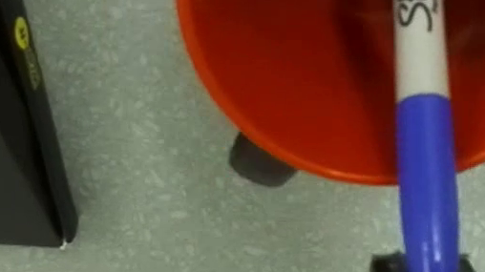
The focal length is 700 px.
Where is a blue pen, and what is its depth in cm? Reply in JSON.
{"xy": [424, 107], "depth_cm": 15.9}
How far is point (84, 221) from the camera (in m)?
0.304
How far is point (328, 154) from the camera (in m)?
0.177
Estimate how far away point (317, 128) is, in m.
0.183
